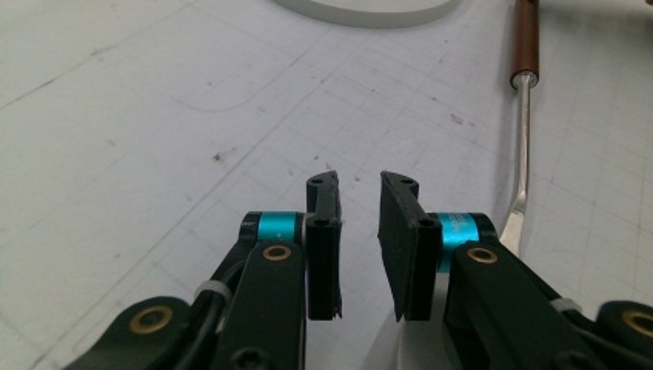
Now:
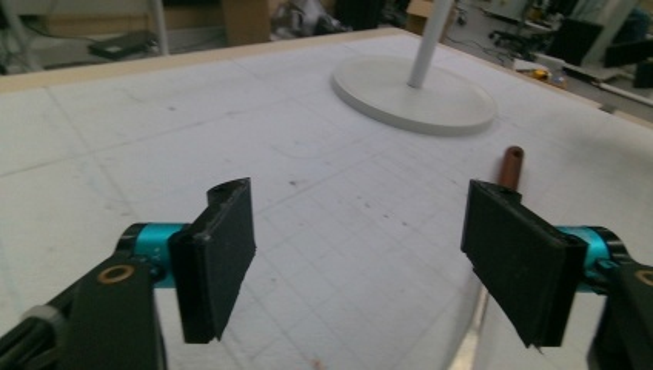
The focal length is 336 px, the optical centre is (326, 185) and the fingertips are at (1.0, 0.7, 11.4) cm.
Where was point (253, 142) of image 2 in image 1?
[144, 99]
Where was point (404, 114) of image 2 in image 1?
[350, 4]
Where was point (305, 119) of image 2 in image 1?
[215, 39]
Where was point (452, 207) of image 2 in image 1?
[439, 141]
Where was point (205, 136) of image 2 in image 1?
[65, 105]
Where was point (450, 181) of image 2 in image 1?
[429, 98]
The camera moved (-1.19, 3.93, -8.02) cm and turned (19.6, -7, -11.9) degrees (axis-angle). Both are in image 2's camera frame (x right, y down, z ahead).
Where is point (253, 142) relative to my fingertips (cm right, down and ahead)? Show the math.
Same point in image 1: (144, 99)
Lens distortion: small
Without the rotation = (144, 99) rotated by (-19.6, 7, 11.9) degrees = (208, 188)
Parallax in y = 188 − 142 = 46 px
Pixels from centre = 188 − 185 = 3 px
Depth = (focal length × move down − pixels from centre × move ahead) ÷ parallax = (336 × 3.93 − 3 × (-8.02)) ÷ 46 = (1320.48 − (-24.06)) ÷ 46 = 1344.54 ÷ 46 = 29.2 cm
Right of the camera = (x − centre x) × depth ÷ focal length = (253 − 326) × 29.2 ÷ 336 = -6.3 cm
Down from the camera = (y − centre y) × depth ÷ focal length = (142 − 185) × 29.2 ÷ 336 = -3.7 cm
From the fingertips = (right, down, depth) − fingertips = (-6.3, -3.7, 29.2) − (1.0, 0.7, 11.4) = (-7.3, -4.4, 17.8) cm
Between the fingers? no
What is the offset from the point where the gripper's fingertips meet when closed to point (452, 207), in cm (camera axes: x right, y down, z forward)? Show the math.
Same point in image 1: (439, 141)
Lens distortion: small
Without the rotation = (439, 141) rotated by (-19.6, 7, 11.9) degrees = (486, 288)
Parallax in y = 288 − 207 = 81 px
Pixels from centre = 288 − 185 = 103 px
Depth = (focal length × move down − pixels from centre × move ahead) ÷ parallax = (336 × 3.93 − 103 × (-8.02)) ÷ 81 = (1320.48 − (-826.06)) ÷ 81 = 2146.54 ÷ 81 = 26.5 cm
Right of the camera = (x − centre x) × depth ÷ focal length = (452 − 326) × 26.5 ÷ 336 = 9.9 cm
Down from the camera = (y − centre y) × depth ÷ focal length = (207 − 185) × 26.5 ÷ 336 = 1.7 cm
From the fingertips = (right, down, depth) − fingertips = (9.9, 1.7, 26.5) − (1.0, 0.7, 11.4) = (8.9, 1.0, 15.1) cm
Between the fingers? no
